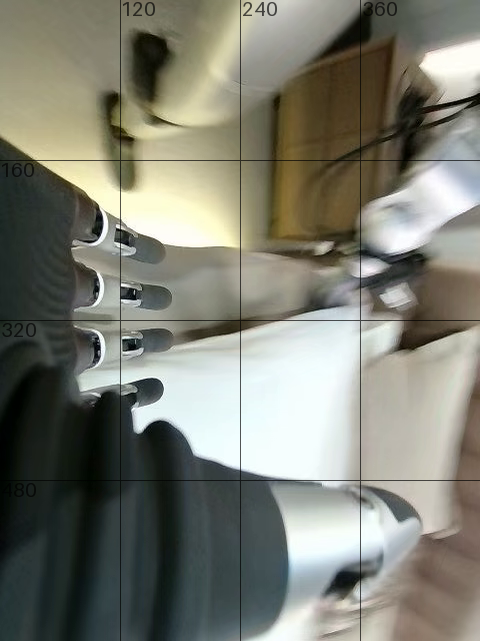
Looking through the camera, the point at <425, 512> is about 0.93 metres away.
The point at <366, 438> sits 0.89 metres from the camera.
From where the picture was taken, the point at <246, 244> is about 0.95 metres away.
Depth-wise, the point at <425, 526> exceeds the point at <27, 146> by 0.40 metres.
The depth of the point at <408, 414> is 0.85 metres.
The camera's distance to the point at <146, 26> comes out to 0.66 metres.
